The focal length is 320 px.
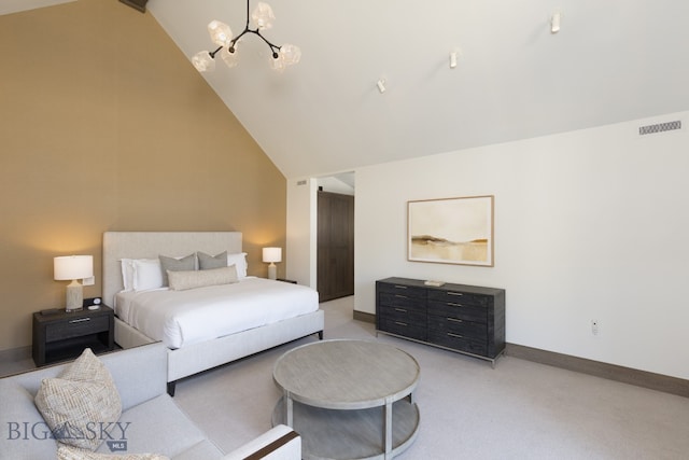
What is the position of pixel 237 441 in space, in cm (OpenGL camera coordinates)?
(-72, -142, -212)

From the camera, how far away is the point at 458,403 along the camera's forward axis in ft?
8.54

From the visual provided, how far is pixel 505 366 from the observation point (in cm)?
331

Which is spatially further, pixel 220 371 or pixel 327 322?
pixel 327 322

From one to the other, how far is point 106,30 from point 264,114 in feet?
6.88

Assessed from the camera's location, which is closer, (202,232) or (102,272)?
(102,272)

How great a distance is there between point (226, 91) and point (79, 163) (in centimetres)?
223

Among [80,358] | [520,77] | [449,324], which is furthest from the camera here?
[449,324]

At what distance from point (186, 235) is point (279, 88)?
247 cm

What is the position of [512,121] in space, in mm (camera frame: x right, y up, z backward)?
(1803, 1163, -3371)

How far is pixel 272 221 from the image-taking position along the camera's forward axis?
586 cm

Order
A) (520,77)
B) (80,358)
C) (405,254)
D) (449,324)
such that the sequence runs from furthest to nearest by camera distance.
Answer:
(405,254) > (449,324) > (520,77) > (80,358)

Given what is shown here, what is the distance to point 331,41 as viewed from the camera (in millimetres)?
3379

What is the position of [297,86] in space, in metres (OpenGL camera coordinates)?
(-0.62, 1.88, -4.14)

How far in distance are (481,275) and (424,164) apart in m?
1.63

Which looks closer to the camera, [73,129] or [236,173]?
[73,129]

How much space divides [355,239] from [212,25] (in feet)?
11.1

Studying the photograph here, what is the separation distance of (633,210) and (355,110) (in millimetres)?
3090

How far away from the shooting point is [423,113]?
3.71m

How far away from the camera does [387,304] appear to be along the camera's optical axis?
13.5 feet

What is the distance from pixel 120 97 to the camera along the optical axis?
4035 mm

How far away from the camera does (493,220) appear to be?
12.2ft

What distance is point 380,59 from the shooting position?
331 cm
